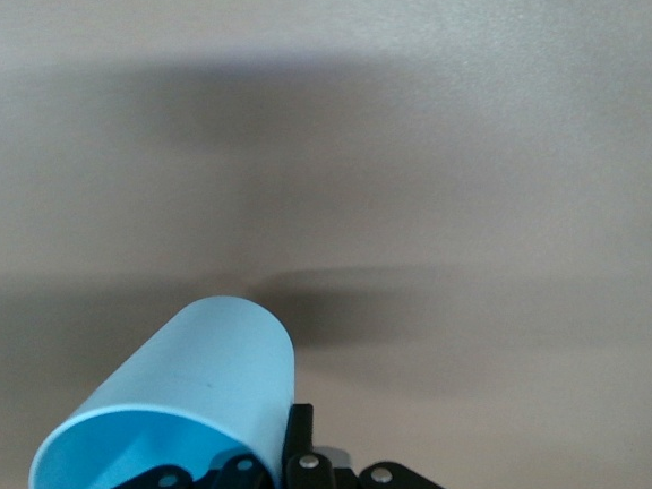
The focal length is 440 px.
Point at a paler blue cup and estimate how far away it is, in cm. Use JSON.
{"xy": [203, 396], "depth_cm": 11.4}
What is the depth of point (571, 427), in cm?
24.3
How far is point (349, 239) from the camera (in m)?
0.203
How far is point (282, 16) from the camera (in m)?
0.166
